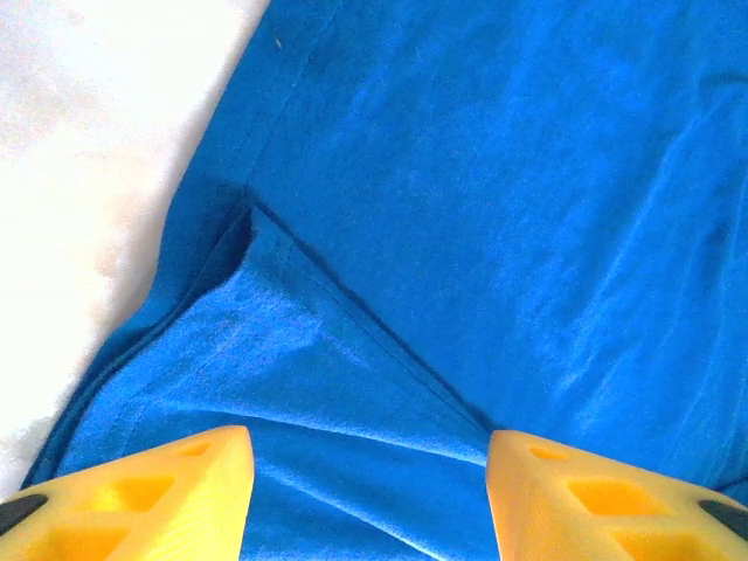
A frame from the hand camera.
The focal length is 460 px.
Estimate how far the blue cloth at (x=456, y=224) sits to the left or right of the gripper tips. Should be 3.5 cm right.
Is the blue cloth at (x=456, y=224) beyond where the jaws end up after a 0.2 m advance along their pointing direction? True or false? False
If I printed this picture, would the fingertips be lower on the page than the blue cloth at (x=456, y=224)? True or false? True.
